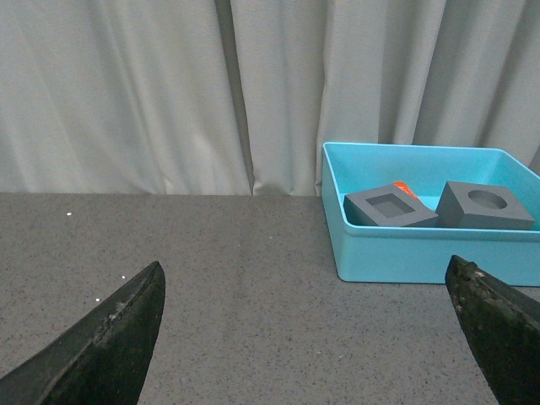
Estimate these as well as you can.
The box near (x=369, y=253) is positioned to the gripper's right.
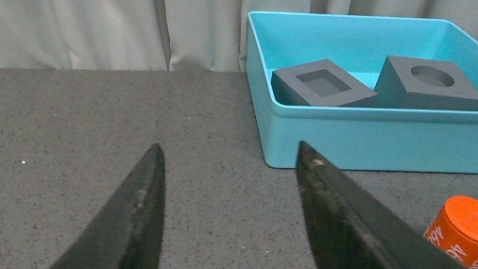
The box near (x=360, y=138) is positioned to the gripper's right.
